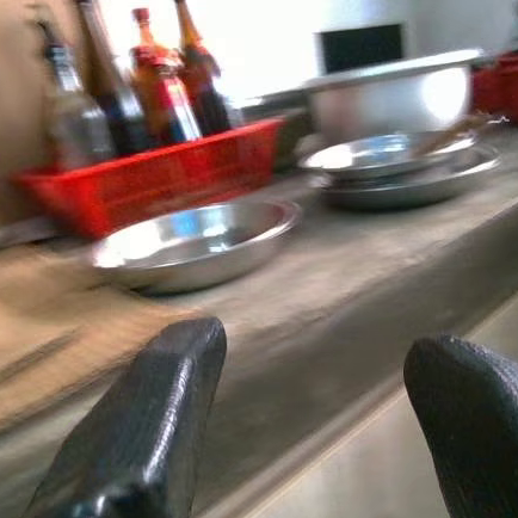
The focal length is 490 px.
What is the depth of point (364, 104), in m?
0.608
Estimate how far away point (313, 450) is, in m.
0.302
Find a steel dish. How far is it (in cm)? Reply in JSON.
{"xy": [186, 242], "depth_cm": 44.2}
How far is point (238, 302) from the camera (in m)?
0.311
